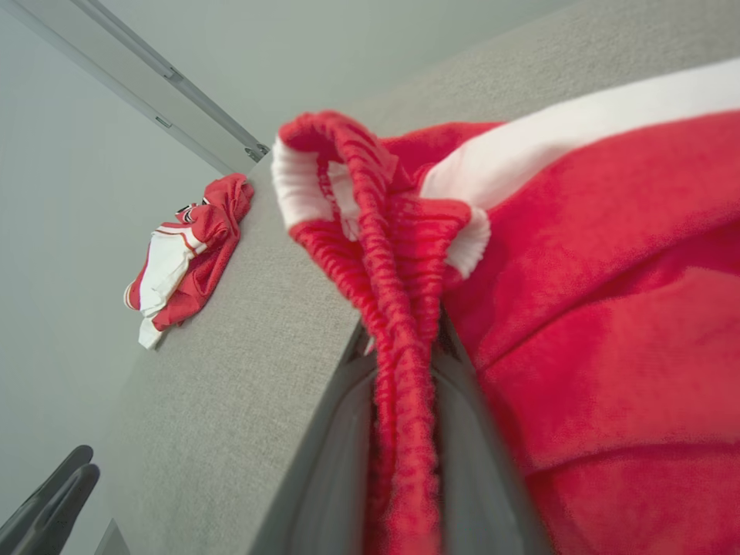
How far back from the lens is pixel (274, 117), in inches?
Roughly 38.6in.

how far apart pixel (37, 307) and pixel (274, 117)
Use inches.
Roughly 27.0in.

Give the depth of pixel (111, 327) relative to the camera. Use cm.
Roughly 90.7cm.

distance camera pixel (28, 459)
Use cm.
Roughly 81.2cm.

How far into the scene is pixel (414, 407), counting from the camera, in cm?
Roughly 7.1cm.

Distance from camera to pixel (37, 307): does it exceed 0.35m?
Yes.

